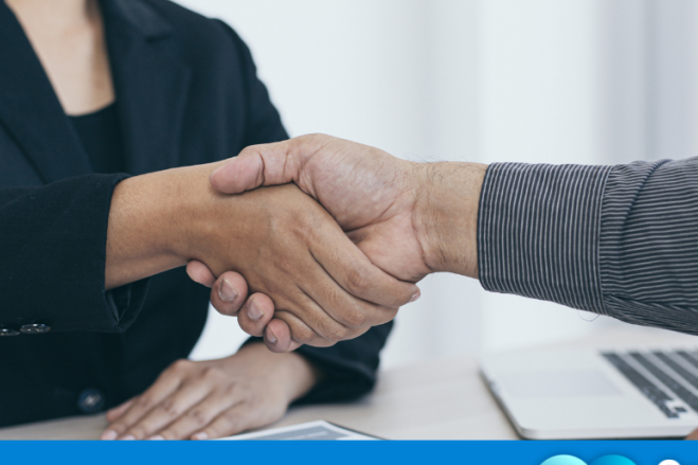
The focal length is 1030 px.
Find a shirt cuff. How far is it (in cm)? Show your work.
Pixel: (542, 232)
Edge pixels: (526, 163), (557, 302)
Apparent size = sqrt((557 - 526)^2 + (302 - 163)^2) = 142 px
Actual size ≈ 9.3 cm
Distance = focal length * actual size / apparent size = 1030 * 9.3 / 142 = 67.5 cm
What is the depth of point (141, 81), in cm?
95.5
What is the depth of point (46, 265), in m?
0.673
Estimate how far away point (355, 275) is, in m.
0.738
